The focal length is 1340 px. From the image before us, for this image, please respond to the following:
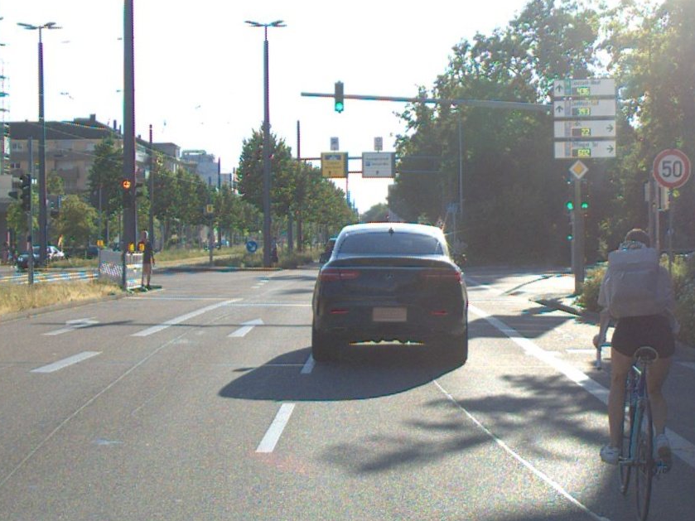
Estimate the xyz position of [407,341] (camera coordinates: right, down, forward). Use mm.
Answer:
(768, 977, 16918)

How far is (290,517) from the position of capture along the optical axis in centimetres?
750

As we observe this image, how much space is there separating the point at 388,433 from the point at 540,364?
646cm

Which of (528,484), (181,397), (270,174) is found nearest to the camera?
(528,484)

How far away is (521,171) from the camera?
258ft

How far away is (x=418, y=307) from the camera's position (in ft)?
53.2

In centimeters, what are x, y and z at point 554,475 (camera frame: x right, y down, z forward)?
(135, 134, 869)

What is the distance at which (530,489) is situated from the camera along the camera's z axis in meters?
8.35

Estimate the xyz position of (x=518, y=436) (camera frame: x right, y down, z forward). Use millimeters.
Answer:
(1378, 1346, 10738)

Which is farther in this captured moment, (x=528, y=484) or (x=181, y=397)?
(x=181, y=397)

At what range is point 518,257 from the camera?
74.1 m

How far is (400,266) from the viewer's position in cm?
1613

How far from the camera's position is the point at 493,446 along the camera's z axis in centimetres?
1017

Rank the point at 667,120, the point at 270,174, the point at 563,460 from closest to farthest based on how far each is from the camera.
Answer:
the point at 563,460, the point at 667,120, the point at 270,174

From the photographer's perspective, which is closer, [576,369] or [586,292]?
[576,369]

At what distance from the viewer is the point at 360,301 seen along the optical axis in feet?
53.5

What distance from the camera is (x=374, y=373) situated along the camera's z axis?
51.9ft

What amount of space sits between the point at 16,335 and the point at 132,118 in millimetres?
19539

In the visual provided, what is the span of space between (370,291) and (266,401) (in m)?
3.46

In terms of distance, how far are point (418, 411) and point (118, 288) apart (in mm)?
25036

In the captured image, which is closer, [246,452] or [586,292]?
[246,452]

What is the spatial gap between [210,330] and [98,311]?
22.1 ft

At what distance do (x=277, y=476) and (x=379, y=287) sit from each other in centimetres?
750
